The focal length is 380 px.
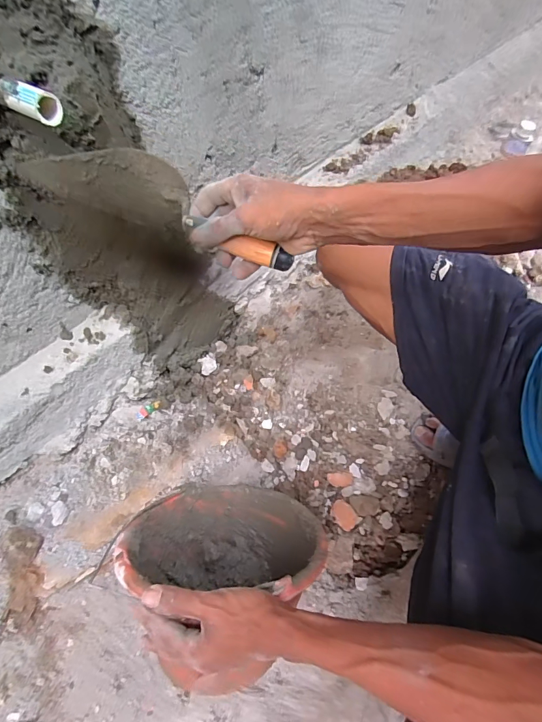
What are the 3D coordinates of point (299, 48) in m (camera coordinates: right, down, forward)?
(0.048, -0.498, 0.626)

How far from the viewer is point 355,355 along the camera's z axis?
2.629 ft

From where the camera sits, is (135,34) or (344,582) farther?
(344,582)

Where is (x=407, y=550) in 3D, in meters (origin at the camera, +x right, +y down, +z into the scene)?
(0.225, 0.312, 0.599)

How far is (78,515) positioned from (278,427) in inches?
14.02

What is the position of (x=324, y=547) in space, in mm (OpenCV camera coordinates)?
(66, 229, 453)

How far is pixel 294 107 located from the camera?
68.3 centimetres

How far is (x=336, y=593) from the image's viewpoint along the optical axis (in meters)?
0.57

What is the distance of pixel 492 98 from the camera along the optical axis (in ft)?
3.60

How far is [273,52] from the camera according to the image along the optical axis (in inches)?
23.56

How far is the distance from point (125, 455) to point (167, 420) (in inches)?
3.54

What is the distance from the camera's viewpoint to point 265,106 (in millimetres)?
641

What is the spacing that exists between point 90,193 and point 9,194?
0.359 ft

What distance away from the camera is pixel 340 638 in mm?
306

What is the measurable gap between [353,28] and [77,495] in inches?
36.41

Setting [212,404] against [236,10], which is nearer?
[236,10]

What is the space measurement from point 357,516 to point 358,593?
11.5 cm

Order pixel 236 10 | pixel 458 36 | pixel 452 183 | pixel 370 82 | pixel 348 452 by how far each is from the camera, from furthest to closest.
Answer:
pixel 458 36, pixel 370 82, pixel 348 452, pixel 236 10, pixel 452 183

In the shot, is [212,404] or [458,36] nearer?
[212,404]

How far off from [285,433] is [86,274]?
1.362ft

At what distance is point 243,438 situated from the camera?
70.5 centimetres

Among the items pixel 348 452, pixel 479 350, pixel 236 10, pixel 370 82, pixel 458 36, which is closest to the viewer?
pixel 479 350

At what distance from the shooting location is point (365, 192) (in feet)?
1.15
